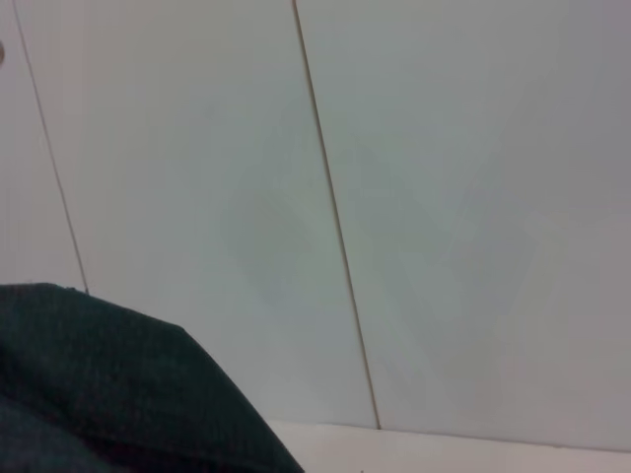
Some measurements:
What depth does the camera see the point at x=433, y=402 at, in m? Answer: Estimated at 0.481 m.
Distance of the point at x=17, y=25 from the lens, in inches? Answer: 26.6 in or so.
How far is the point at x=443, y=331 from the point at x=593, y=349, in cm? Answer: ~10.6 cm
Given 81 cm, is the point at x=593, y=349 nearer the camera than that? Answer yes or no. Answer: yes
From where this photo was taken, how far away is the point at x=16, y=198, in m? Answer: About 0.748 m.
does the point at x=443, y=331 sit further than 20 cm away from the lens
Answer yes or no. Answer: yes
